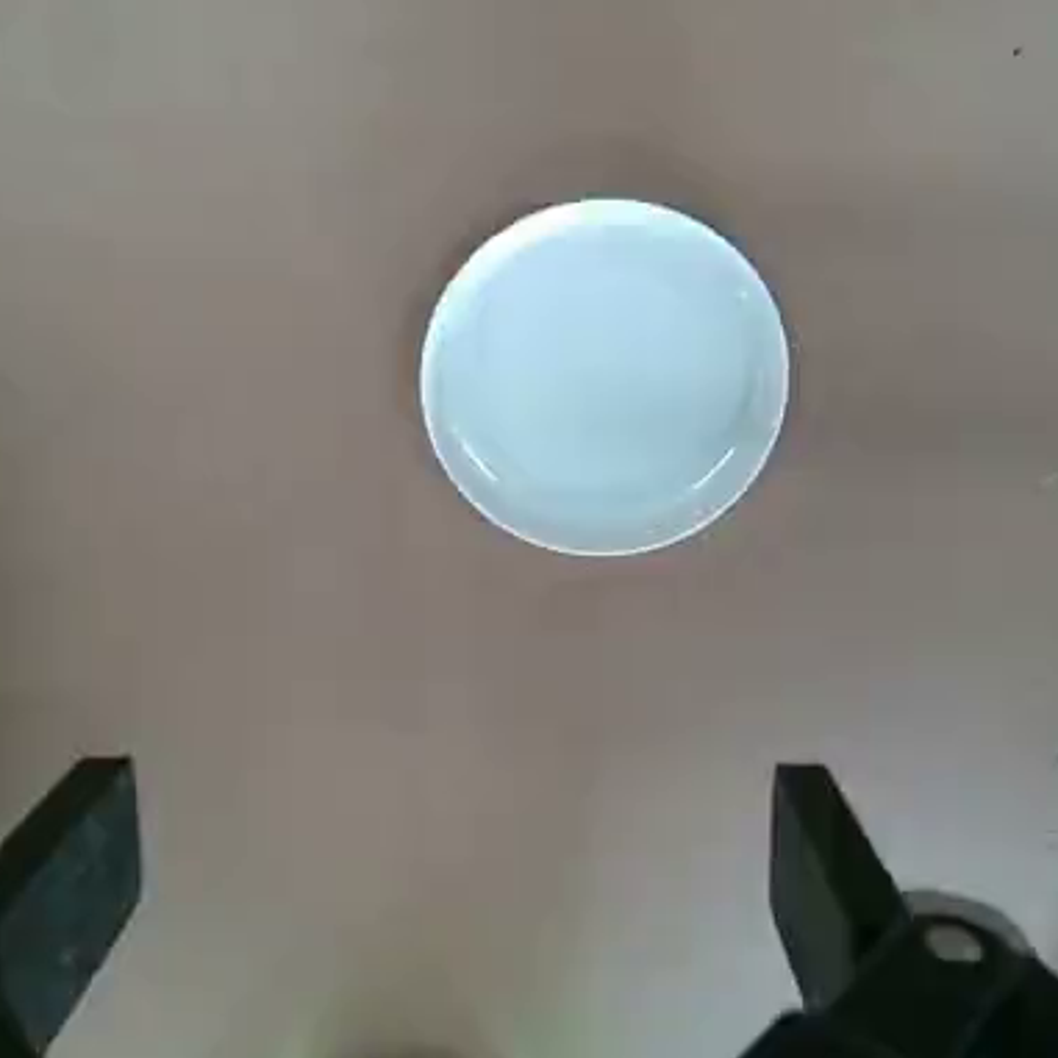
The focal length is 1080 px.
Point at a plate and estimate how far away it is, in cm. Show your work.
Pixel: (603, 356)
Endpoints: (420, 377), (787, 377)
Apparent size = 787 - 420 = 367 px
Physical size ~ 18.7 cm
Distance = focal length * physical size / apparent size = 1080 * 18.7 / 367 = 55.0 cm
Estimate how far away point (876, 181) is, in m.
0.54
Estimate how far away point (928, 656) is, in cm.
61.6
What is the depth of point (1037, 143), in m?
0.53
